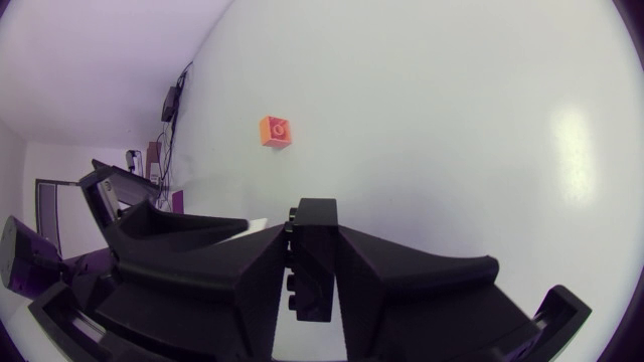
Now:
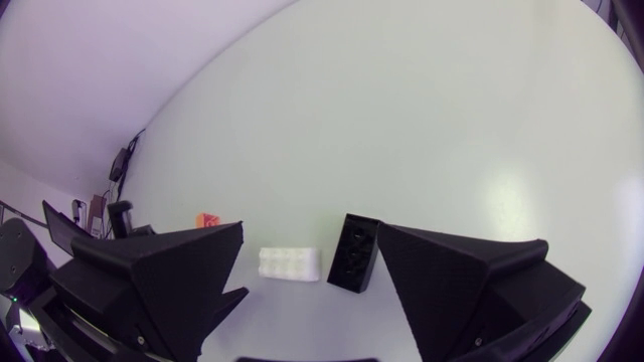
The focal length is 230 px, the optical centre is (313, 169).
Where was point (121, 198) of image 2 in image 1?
[175, 136]
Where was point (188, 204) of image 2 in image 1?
[249, 116]
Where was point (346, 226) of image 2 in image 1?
moved
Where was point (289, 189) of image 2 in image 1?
[382, 72]
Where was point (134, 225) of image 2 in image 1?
[193, 157]
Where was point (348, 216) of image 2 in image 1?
moved
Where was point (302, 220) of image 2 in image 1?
[404, 107]
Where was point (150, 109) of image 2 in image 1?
[195, 40]
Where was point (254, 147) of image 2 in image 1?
[326, 35]
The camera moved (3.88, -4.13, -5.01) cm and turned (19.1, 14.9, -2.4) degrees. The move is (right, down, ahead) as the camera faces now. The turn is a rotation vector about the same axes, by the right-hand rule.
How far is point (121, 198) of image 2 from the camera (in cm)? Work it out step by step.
In image 1: (175, 136)
Lens distortion: too large to triangulate
Depth by eye ~ 76.1 cm
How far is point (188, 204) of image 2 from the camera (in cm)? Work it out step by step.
In image 1: (249, 116)
Lens distortion: too large to triangulate
Depth by eye ~ 37.9 cm
